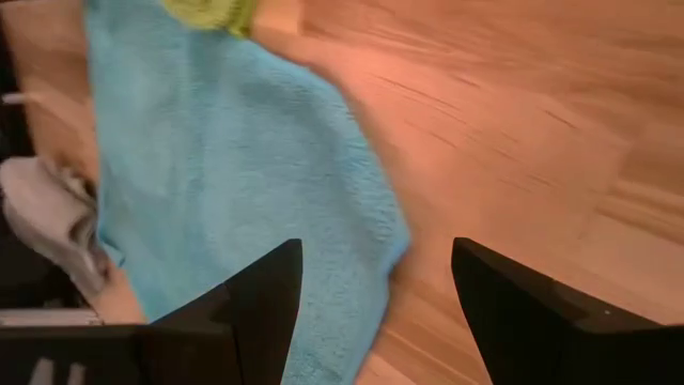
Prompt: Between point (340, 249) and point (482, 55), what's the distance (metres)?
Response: Just about 0.098 metres.

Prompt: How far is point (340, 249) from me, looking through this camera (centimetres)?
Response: It's roughly 15.9 centimetres from the lens.

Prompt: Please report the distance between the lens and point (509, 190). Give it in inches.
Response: Roughly 4.3 inches.

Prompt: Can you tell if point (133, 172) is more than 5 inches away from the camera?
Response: Yes

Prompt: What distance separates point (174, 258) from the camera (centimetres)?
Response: Maybe 27.6 centimetres.

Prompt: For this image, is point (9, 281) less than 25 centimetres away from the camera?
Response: No

